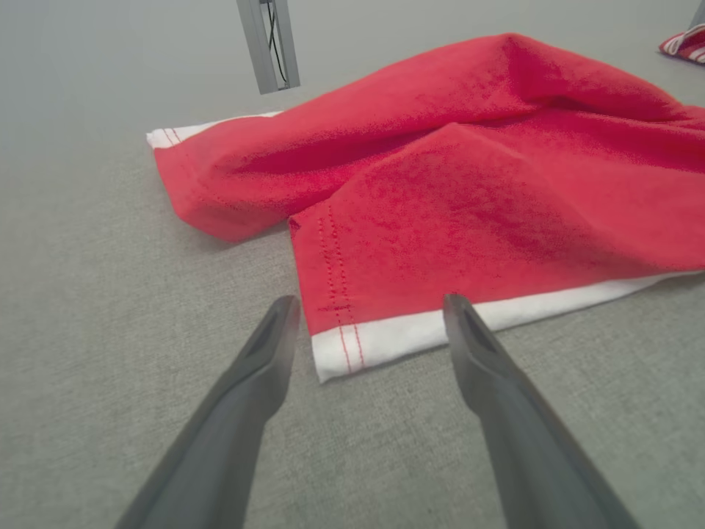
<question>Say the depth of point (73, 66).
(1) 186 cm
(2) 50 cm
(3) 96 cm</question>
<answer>2</answer>
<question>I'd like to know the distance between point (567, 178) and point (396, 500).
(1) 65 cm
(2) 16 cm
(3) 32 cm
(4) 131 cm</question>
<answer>2</answer>
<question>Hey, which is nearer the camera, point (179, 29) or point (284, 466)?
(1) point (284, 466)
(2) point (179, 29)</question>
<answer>1</answer>
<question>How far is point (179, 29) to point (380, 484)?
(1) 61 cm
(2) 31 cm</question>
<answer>1</answer>
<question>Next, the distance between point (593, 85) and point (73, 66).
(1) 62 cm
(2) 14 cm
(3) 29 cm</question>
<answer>1</answer>
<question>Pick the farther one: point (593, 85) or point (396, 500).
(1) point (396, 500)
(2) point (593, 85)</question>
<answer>2</answer>
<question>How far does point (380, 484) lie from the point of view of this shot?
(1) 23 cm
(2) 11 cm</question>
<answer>2</answer>
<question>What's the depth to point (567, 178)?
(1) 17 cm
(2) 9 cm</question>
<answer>1</answer>
